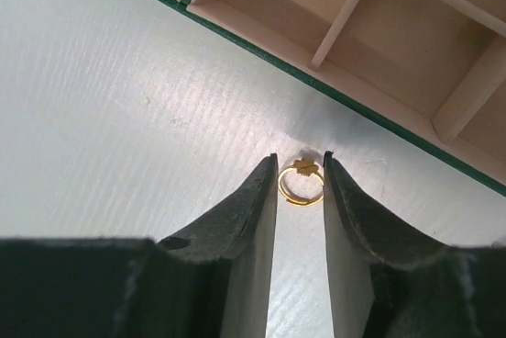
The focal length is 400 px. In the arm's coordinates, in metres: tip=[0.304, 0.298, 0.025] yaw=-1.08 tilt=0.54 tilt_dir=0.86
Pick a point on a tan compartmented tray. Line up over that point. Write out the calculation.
Tan compartmented tray: at (485, 13)
Going straight down, the gripper lands at: (308, 144)
Error right in the image ≈ 0.057 m
Error up in the image ≈ 0.057 m
Image right, in the arm's axes = (cos(yaw), sin(yaw)) = (cos(-1.08), sin(-1.08)) = (0.471, -0.882)
Image up, in the arm's axes = (-sin(yaw), cos(yaw)) = (0.882, 0.471)
Move = error right × image right + error up × image up = 0.057 × (0.471, -0.882) + 0.057 × (0.882, 0.471) = (0.077, -0.023) m
Goal = tip + move = (0.304, 0.298) + (0.077, -0.023) = (0.381, 0.275) m
Distance to move = √(0.077² + (-0.023)²) = 0.080 m
Lined up already (within 0.02 m)? 0.080 ≥ 0.02, so no
